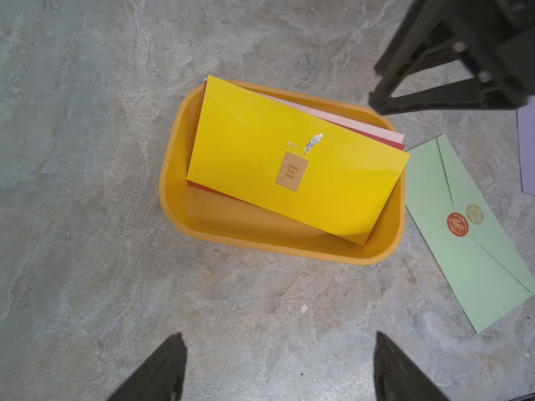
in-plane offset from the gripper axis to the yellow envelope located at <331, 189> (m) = 0.05 right and 0.04 down
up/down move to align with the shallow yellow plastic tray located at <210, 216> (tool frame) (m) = 0.07 down
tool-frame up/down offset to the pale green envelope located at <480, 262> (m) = 0.13 down
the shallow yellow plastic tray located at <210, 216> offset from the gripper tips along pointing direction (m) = 0.20
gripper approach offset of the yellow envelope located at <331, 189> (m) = 0.19
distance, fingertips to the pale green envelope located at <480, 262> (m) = 0.34
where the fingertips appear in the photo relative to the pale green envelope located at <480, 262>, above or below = below
